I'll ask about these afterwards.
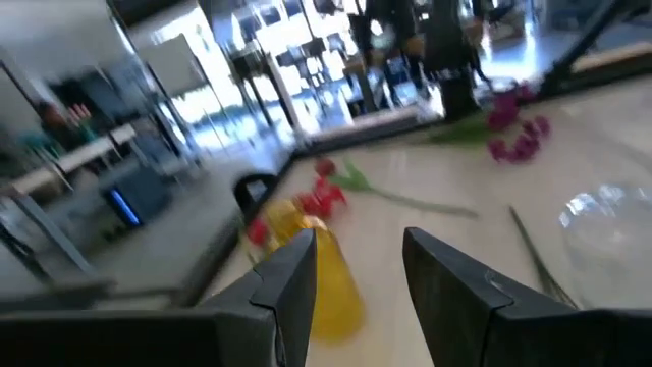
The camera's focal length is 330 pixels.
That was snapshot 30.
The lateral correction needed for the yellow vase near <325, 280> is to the left.
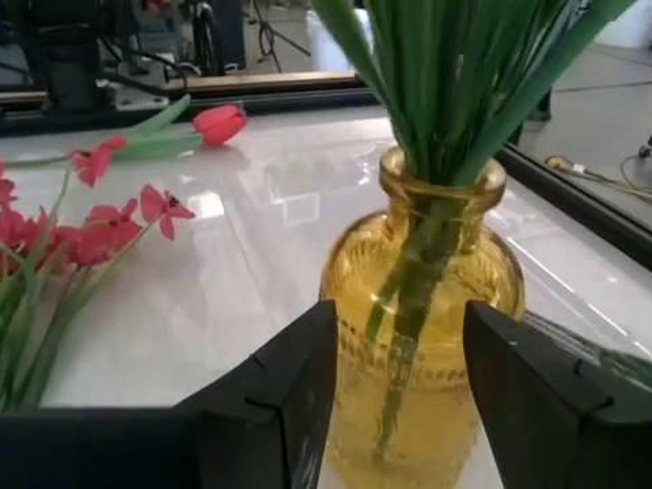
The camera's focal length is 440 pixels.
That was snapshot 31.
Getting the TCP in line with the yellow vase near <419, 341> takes 0.5 centimeters right and 0.9 centimeters down.
